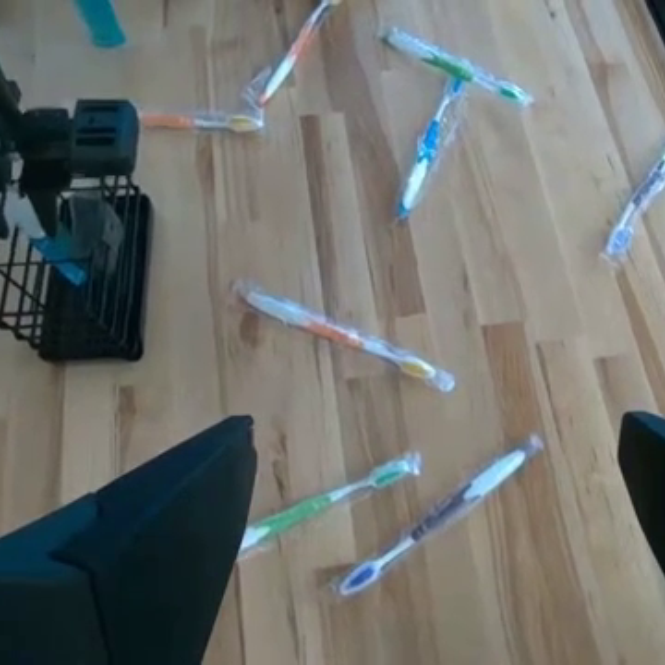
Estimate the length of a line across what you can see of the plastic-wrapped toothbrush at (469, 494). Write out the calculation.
Real size ≈ 19.7 cm
Endpoints: (340, 594), (541, 440)
Size in pixels = √((541 − 340)² + (594 − 440)²) = 253 px
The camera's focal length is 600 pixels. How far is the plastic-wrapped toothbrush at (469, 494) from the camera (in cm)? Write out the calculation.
Depth = focal length × real size / size in pixels = 600 × 19.7 / 253 = 46.7 cm
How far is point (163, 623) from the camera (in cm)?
7.1
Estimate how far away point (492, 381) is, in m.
0.507
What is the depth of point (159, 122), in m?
0.588
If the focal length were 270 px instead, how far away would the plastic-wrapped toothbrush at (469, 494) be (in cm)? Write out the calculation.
Depth = focal length × real size / size in pixels = 270 × 19.7 / 253 = 21.0 cm
